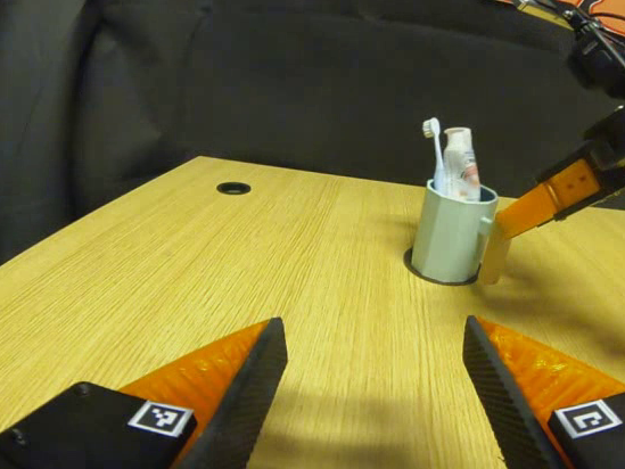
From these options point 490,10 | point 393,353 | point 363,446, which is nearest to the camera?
point 363,446

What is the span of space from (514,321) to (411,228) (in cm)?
23.1

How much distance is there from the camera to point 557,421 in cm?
6.6

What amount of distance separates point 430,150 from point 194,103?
0.476m

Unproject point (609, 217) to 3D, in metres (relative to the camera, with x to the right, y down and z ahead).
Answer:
(0.607, -0.011, 0.571)

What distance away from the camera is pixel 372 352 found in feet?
0.971

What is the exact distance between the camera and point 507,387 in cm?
9.3

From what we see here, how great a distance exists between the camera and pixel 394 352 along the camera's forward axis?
0.966 ft

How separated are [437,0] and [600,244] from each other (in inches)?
21.92

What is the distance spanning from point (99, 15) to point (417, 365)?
2.410ft

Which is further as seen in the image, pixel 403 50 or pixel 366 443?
pixel 403 50

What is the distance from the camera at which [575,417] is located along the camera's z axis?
0.208 feet

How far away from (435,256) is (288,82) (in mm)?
443

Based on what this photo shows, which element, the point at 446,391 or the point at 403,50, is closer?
the point at 446,391

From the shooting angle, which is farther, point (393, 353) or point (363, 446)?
point (393, 353)

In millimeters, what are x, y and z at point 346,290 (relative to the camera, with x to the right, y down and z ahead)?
(34, 67, 376)

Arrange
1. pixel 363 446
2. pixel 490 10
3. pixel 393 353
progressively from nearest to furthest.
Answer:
pixel 363 446 < pixel 393 353 < pixel 490 10

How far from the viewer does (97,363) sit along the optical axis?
242 mm

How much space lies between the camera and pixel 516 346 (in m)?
0.115

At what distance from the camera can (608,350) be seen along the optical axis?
26.2 centimetres

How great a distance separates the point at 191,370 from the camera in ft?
0.373

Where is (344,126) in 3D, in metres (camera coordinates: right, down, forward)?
(0.055, -0.220, 0.630)

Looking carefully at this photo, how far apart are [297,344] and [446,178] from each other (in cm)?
24.3
